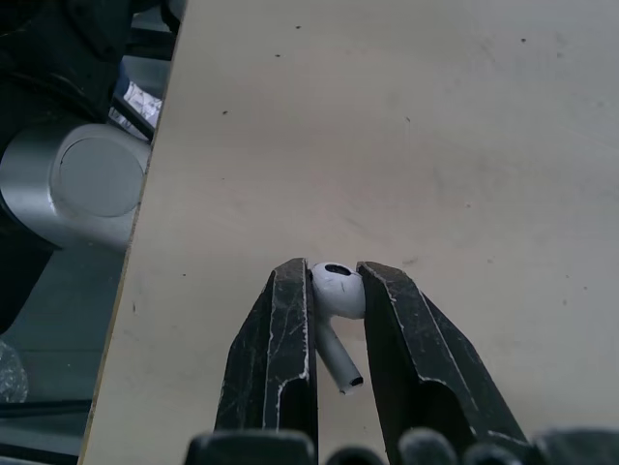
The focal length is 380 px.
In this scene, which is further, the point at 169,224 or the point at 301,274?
the point at 169,224

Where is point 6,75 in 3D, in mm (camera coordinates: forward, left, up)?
(217, 178, 92)

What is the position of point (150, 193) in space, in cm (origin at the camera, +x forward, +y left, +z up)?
(12.1, 5.2, 1.3)

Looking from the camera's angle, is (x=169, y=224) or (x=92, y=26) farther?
(x=92, y=26)

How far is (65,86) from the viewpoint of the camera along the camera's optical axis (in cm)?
24.5

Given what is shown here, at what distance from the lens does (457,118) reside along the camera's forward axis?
0.130 m

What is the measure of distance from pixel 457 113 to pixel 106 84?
258mm

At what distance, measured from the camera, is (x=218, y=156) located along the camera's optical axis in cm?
12.4

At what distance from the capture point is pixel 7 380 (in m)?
0.707

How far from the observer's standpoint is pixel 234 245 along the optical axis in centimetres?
11.6

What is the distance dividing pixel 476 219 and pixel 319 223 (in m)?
0.051

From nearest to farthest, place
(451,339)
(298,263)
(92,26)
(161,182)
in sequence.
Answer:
(451,339)
(298,263)
(161,182)
(92,26)

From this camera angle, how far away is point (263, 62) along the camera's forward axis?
135 mm

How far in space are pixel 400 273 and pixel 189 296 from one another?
0.063 meters

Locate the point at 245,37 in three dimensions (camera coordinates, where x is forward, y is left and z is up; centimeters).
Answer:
(13.7, 2.4, 7.2)

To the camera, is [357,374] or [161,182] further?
[161,182]

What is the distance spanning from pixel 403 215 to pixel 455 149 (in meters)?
0.031

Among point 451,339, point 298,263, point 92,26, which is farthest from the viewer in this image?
point 92,26

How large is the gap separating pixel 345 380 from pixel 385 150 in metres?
0.075

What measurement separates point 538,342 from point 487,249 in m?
0.032

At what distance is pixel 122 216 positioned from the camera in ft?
0.841

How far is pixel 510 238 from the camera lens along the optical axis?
123mm

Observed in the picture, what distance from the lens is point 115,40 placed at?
0.264m
